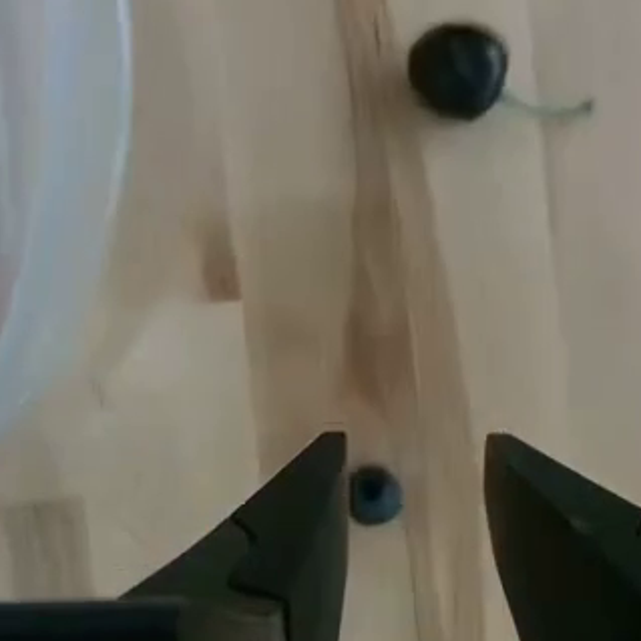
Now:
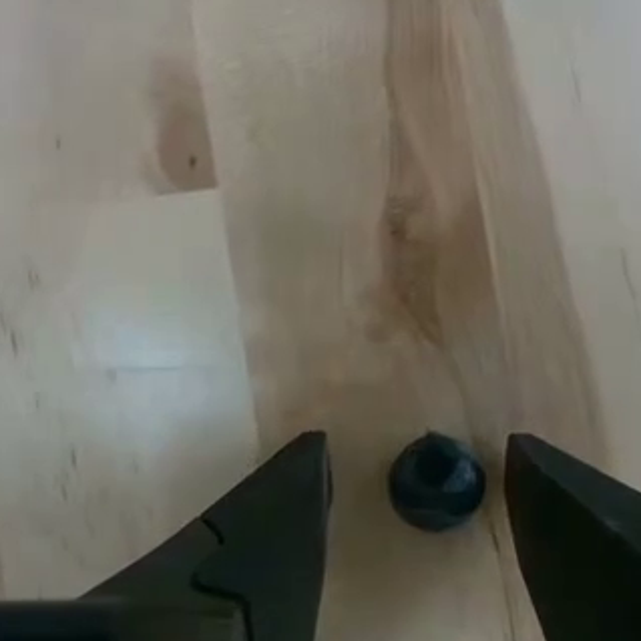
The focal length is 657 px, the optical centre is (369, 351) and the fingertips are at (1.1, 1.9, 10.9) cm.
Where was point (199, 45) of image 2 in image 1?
[231, 207]
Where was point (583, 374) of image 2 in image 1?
[467, 429]
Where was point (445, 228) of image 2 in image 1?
[386, 332]
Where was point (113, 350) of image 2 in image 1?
[166, 404]
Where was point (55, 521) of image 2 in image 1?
[128, 522]
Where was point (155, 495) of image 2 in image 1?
[192, 501]
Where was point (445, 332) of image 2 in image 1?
[382, 399]
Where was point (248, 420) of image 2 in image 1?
[253, 451]
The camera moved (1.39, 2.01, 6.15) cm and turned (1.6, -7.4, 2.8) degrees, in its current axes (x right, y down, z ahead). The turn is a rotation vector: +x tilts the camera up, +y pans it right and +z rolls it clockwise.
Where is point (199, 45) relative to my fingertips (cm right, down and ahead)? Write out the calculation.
Same point in image 1: (231, 207)
Lens distortion: small
Corrected for the turn = (231, 207) rotated by (-1.6, 7.4, -2.8) degrees = (312, 233)
Parallax in y = 233 − 45 = 188 px
Pixels from centre = 233 − 351 = -118 px
Depth = (focal length × move down − pixels from centre × move ahead) ÷ parallax = (657 × 2.01 − (-118) × 6.15) ÷ 188 = (1320.57 − (-725.7)) ÷ 188 = 2046.27 ÷ 188 = 10.9 cm
Right of the camera = (x − centre x) × depth ÷ focal length = (199 − 369) × 10.9 ÷ 657 = -2.8 cm
Down from the camera = (y − centre y) × depth ÷ focal length = (45 − 351) × 10.9 ÷ 657 = -5.1 cm
From the fingertips = (right, down, depth) − fingertips = (-2.8, -5.1, 10.9) − (1.1, 1.9, 10.9) = (-3.9, -7.0, 0.0) cm
Between the fingers? no
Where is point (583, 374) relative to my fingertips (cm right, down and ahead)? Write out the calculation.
Same point in image 1: (467, 429)
Lens distortion: small
Corrected for the turn = (467, 429) rotated by (-1.6, 7.4, -2.8) degrees = (561, 443)
Parallax in y = 443 − 374 = 69 px
Pixels from centre = 443 − 351 = 92 px
Depth = (focal length × move down − pixels from centre × move ahead) ÷ parallax = (657 × 2.01 − 92 × 6.15) ÷ 69 = (1320.57 − 565.8) ÷ 69 = 754.77 ÷ 69 = 10.9 cm
Right of the camera = (x − centre x) × depth ÷ focal length = (583 − 369) × 10.9 ÷ 657 = 3.6 cm
Down from the camera = (y − centre y) × depth ÷ focal length = (374 − 351) × 10.9 ÷ 657 = 0.4 cm
From the fingertips = (right, down, depth) − fingertips = (3.6, 0.4, 10.9) − (1.1, 1.9, 10.9) = (2.5, -1.5, 0.0) cm
Between the fingers? maybe
